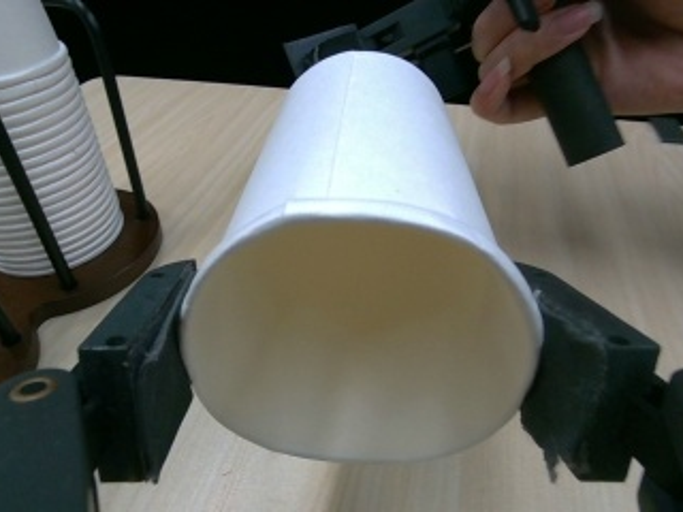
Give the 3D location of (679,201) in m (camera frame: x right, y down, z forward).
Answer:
(0.227, -0.037, 0.328)

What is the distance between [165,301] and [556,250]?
25.5cm

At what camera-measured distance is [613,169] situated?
35.8 cm

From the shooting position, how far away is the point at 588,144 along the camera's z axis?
0.211 m

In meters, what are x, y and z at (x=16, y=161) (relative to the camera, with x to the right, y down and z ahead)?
(-0.132, -0.038, 0.176)

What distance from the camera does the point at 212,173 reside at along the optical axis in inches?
13.19

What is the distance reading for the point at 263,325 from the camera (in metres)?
0.077

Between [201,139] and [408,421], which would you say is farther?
[201,139]

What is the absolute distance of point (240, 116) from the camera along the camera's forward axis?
415 millimetres

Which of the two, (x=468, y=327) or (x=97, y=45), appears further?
(x=97, y=45)

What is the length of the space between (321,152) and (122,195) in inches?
9.87

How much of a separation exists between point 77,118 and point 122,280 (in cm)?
8.3

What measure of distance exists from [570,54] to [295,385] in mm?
198

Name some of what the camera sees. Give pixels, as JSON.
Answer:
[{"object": "cup", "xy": [366, 265]}]

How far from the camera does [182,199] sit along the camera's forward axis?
12.18 inches

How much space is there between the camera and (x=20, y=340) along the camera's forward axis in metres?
0.197

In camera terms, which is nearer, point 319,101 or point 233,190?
point 319,101

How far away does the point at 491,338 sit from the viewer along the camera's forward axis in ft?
0.246
